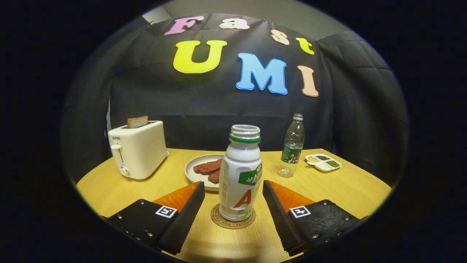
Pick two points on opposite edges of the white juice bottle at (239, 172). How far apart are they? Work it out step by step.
Real span ≈ 5.0 cm
Edges: (220, 169), (261, 176)
Span in the image = √((261 − 220)² + (176 − 169)²) = 42 px
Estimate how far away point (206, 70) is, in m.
0.524
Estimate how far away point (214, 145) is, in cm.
61.3
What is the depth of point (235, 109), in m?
0.606
